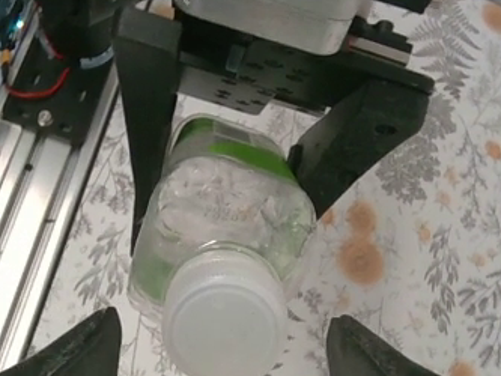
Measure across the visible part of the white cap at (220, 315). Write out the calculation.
Real size ≈ 3.2 cm
Opposite edges: (163, 315), (286, 315)
Size in pixels = 286 - 163 = 123 px
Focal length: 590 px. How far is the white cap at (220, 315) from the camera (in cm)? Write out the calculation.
Depth = focal length × real size / size in pixels = 590 × 3.2 / 123 = 15.3 cm
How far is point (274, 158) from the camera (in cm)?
22.1
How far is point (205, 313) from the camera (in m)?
0.15
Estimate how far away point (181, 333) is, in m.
0.15
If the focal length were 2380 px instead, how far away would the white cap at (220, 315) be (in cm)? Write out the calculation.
Depth = focal length × real size / size in pixels = 2380 × 3.2 / 123 = 61.9 cm
